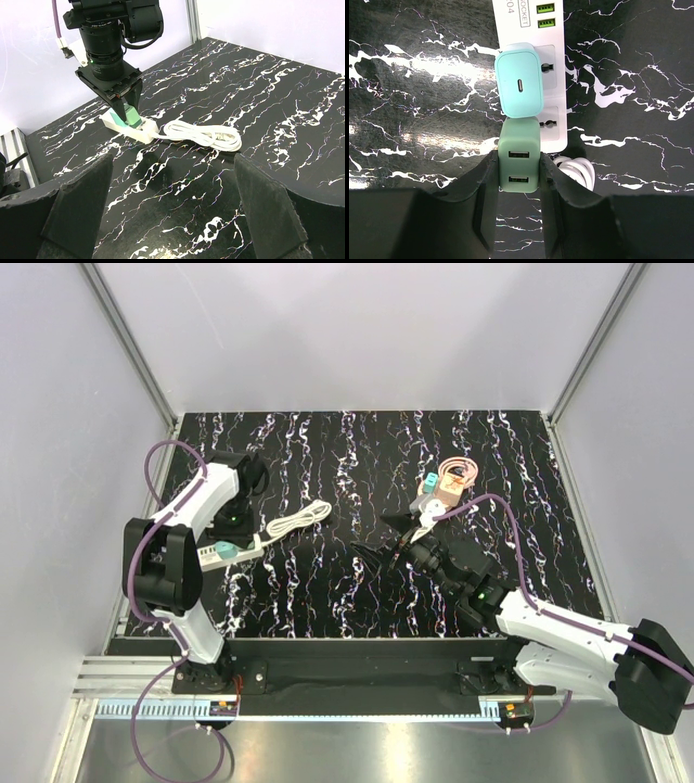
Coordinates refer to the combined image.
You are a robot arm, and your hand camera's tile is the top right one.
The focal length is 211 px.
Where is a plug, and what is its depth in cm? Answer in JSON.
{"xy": [519, 141], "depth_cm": 12.5}
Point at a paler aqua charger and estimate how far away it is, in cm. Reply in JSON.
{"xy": [519, 81], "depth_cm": 12.9}
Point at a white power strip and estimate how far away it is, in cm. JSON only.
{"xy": [556, 97], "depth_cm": 17.7}
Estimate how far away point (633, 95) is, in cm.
20.8
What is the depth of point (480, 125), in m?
0.223
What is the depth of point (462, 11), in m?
0.173
